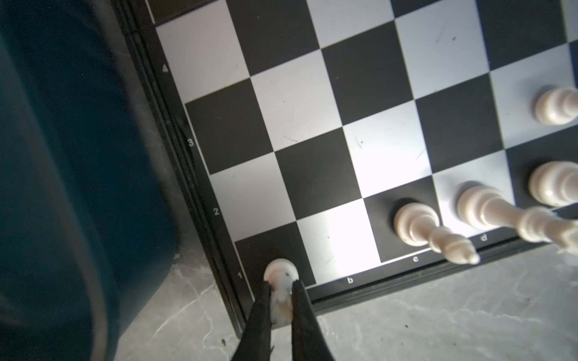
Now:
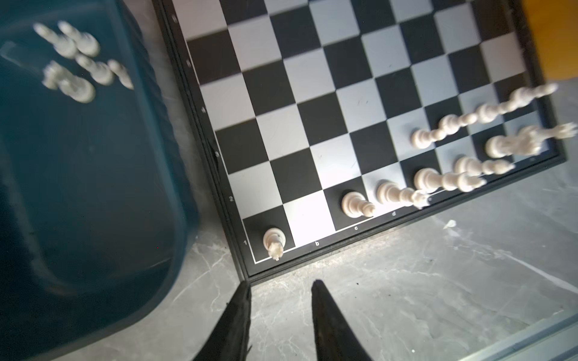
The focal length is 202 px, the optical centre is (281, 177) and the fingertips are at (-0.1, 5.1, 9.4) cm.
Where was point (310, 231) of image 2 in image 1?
[340, 261]
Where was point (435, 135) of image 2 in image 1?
out of view
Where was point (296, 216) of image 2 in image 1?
[318, 239]
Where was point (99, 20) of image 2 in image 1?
out of view
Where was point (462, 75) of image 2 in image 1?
out of view
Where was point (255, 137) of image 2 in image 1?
[251, 113]
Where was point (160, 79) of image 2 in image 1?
[105, 18]
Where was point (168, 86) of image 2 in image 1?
[118, 35]
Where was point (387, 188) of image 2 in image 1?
[482, 199]
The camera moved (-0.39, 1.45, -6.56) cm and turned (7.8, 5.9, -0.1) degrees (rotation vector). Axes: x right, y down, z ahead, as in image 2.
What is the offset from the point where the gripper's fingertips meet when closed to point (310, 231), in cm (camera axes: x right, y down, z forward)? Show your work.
In image 1: (340, 261)
Lens distortion: small
With the camera's turn undone = (340, 261) rotated by (-7.8, -5.9, 0.1) degrees = (321, 293)
Disparity in y = 293 − 231 = 62 px
Pixels from centre = 293 − 177 = 116 px
Depth = (focal length × move down − pixels from centre × move ahead) ÷ disparity = (202 × 1.45 − 116 × (-6.56)) ÷ 62 = (292.9 − (-760.96)) ÷ 62 = 1053.86 ÷ 62 = 17.0 cm
Right of the camera ≈ 2.4 cm
Down from the camera ≈ 4.2 cm
Offset = (right, down, depth) − fingertips = (2.4, 4.2, 17.0) − (-0.1, 5.1, 9.4) = (2.5, -0.9, 7.6) cm
Between the fingers? no
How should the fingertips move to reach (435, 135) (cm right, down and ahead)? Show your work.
In image 1: out of view, so can't triangulate
Depth ≈ 15.7 cm
Right of the camera ≈ 11.9 cm
Down from the camera ≈ -3.0 cm
Offset = (right, down, depth) − fingertips = (11.9, -3.0, 15.7) − (-0.1, 5.1, 9.4) = (12.0, -8.1, 6.3) cm
Between the fingers? no
